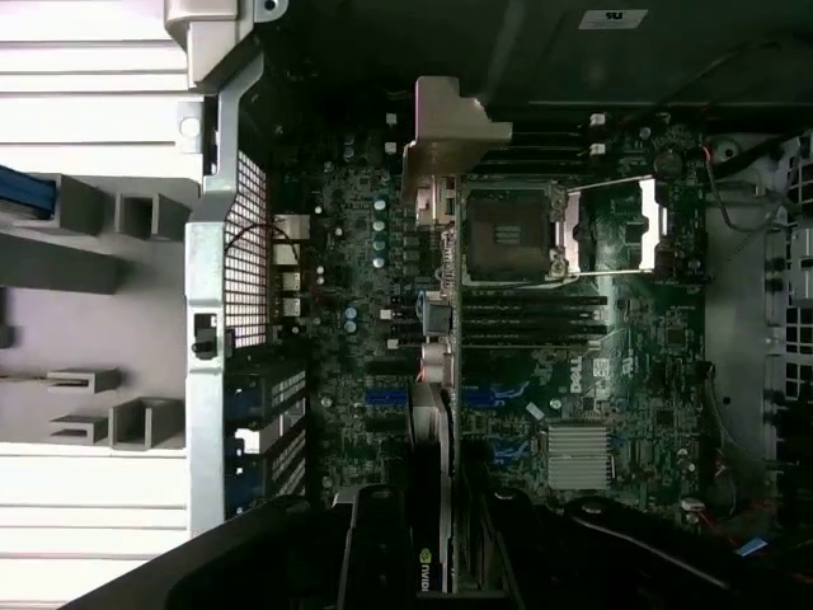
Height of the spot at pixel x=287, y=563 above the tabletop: 284mm.
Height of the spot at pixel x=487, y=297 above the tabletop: 18mm.
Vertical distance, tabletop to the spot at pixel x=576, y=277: 17mm.
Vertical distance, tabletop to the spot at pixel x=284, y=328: 32mm.
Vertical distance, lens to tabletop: 377mm.
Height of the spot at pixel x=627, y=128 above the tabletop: 17mm.
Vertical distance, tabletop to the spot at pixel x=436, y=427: 231mm.
